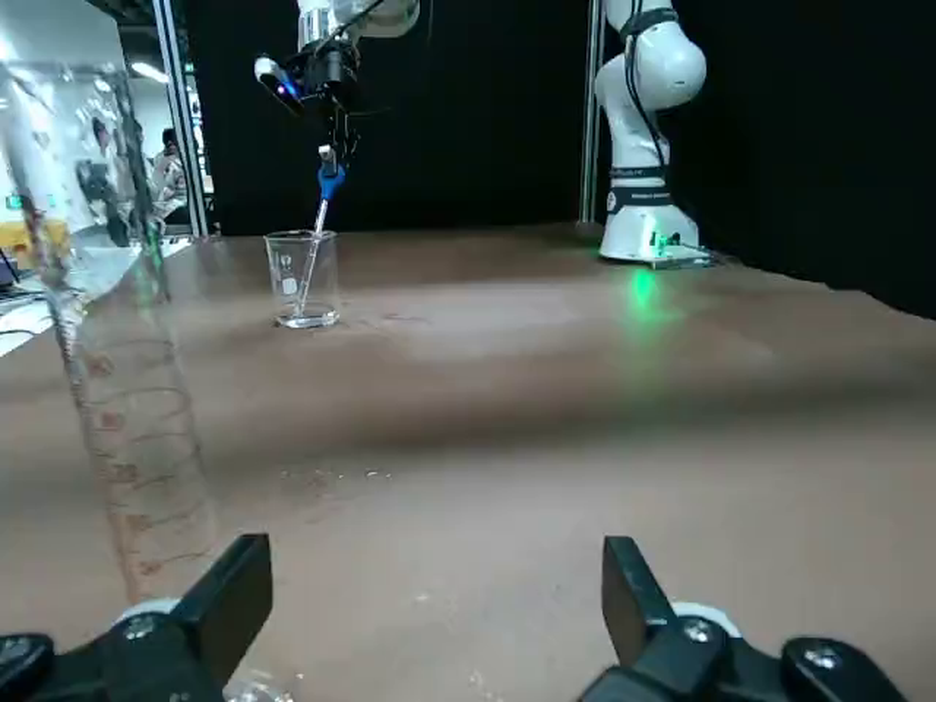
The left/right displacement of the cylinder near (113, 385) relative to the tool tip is 87 millimetres to the left.
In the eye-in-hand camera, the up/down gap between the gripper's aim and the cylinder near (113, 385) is 44 millimetres up.
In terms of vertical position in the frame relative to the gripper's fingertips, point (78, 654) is further down.
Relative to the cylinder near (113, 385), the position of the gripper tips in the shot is lower.
